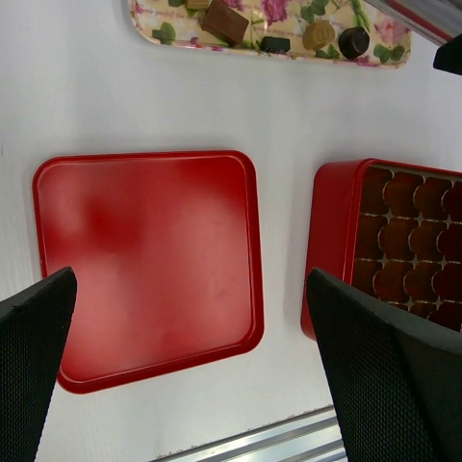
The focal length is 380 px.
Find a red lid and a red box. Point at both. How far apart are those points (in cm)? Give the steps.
Red lid: pixel (154, 230), depth ≈ 31.5 cm
Red box: pixel (397, 228), depth ≈ 36.0 cm
Difference in the image plane ≈ 22.8 cm
Depth difference = 36.0 - 31.5 = 4.5 cm
Total distance = √(difference in the image plane² + depth difference²) = √(22.8² + 4.5²) = 23.2 cm
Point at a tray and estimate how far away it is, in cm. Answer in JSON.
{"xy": [278, 18], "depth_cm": 33.9}
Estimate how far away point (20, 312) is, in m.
0.102
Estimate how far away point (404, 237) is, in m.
0.365
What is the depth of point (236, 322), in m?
0.353
